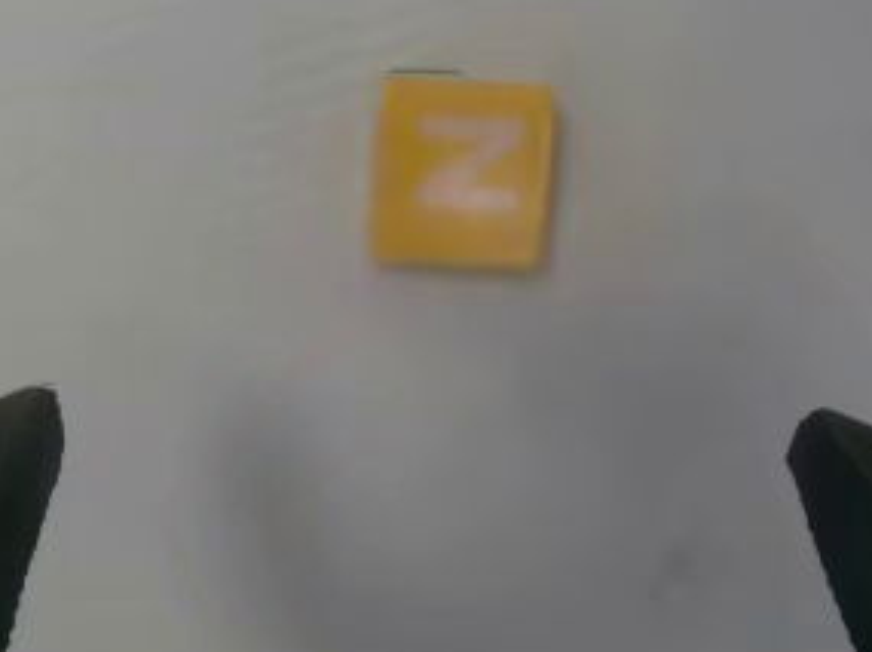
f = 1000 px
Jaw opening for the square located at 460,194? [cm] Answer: 2.9
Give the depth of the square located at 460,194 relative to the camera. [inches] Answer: 6.6
